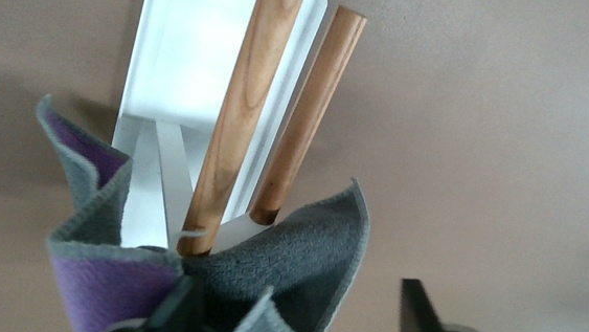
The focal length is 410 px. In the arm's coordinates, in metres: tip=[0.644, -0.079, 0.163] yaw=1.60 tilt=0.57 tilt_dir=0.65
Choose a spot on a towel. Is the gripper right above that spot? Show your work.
Towel: pixel (294, 261)
Where the gripper would land: (275, 240)
Gap right in the image ≈ 0.007 m
Gap up in the image ≈ -0.011 m
Image right, in the arm's axes = (cos(yaw), sin(yaw)) = (cos(1.60), sin(1.60)) = (-0.029, 1.000)
Image up, in the arm's axes = (-sin(yaw), cos(yaw)) = (-1.000, -0.029)
Move = gap right * image right + gap up * image up = 0.007 * (-0.029, 1.000) + (-0.011) * (-1.000, -0.029) = (0.011, 0.007) m
New position = tip + move = (0.644, -0.079) + (0.011, 0.007) = (0.655, -0.072) m
Length of the move = sqrt(0.011^2 + 0.007^2) = 0.013 m
Lined up (within 0.02 m)? 0.013 < 0.02, so yes
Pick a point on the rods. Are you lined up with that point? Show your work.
Rods: pixel (247, 96)
Where the gripper would land: (275, 240)
Gap right in the image ≈ -0.006 m
Gap up in the image ≈ 0.079 m
Image right, in the arm's axes = (cos(yaw), sin(yaw)) = (cos(1.60), sin(1.60)) = (-0.029, 1.000)
Image up, in the arm's axes = (-sin(yaw), cos(yaw)) = (-1.000, -0.029)
Move = gap right * image right + gap up * image up = -0.006 * (-0.029, 1.000) + 0.079 * (-1.000, -0.029) = (-0.079, -0.008) m
New position = tip + move = (0.644, -0.079) + (-0.079, -0.008) = (0.565, -0.087) m
Length of the move = sqrt((-0.079)^2 + (-0.008)^2) = 0.079 m
Lined up (within 0.02 m)? 0.079 >= 0.02, so no
